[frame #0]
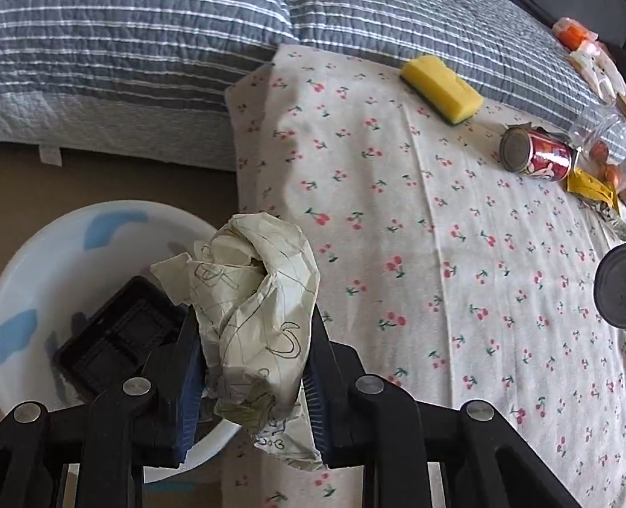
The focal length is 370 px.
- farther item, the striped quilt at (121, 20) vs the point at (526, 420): striped quilt at (121, 20)
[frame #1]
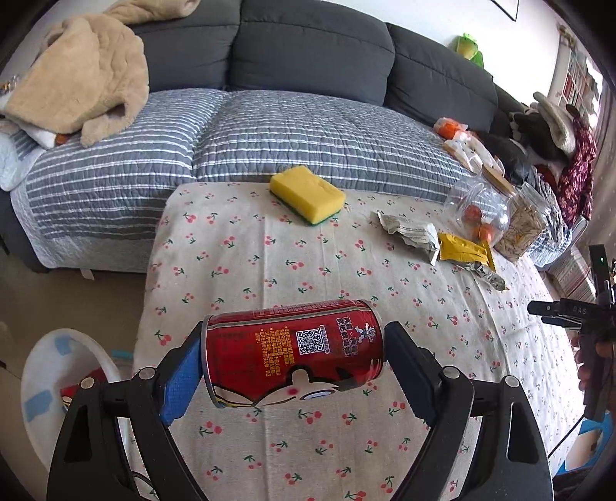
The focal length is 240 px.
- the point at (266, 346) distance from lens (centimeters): 9
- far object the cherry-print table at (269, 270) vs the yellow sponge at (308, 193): yellow sponge
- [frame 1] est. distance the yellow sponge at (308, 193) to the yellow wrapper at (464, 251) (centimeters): 24
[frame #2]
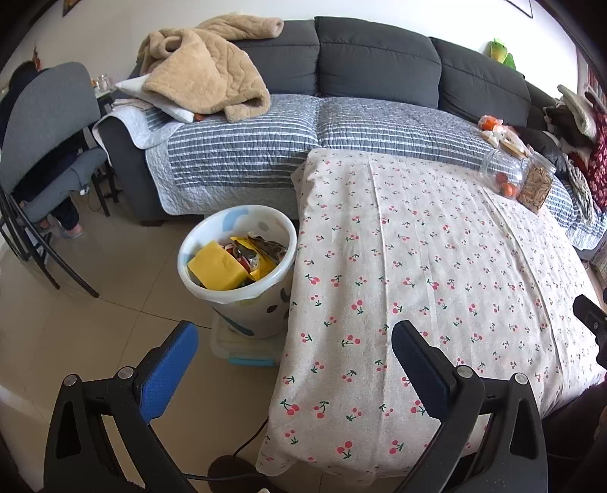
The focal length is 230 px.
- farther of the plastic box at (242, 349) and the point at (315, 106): point at (315, 106)
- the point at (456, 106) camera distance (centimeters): 72
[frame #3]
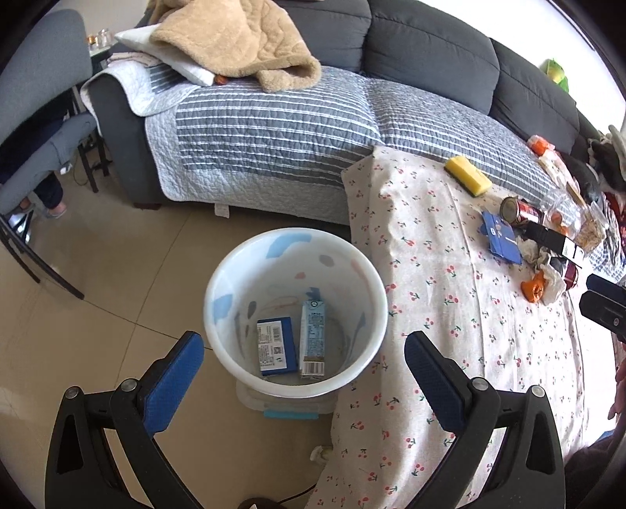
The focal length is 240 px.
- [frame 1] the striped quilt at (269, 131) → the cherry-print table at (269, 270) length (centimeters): 25
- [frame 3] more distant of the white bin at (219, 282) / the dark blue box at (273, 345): dark blue box
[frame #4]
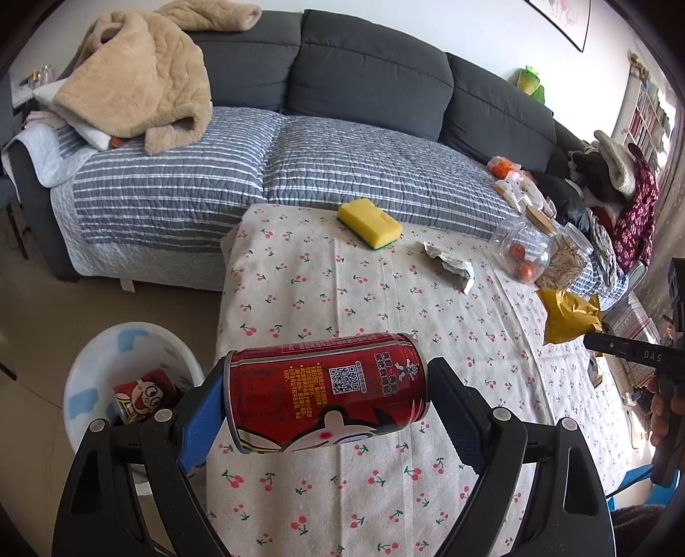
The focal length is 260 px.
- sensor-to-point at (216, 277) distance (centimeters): 51
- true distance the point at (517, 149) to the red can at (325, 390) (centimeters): 121
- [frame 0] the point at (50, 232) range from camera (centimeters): 20
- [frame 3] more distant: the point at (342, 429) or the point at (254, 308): point at (254, 308)
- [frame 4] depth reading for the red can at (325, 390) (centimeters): 9
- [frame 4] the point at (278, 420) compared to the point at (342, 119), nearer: point at (278, 420)
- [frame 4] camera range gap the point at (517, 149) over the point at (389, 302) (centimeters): 47
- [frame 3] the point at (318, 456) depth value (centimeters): 34
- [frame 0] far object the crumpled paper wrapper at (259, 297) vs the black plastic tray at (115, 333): black plastic tray
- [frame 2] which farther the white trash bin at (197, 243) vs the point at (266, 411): point at (266, 411)
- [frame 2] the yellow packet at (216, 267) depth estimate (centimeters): 31
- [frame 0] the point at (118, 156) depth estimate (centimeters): 58
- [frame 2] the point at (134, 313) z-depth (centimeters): 58
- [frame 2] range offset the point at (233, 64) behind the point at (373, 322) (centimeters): 39
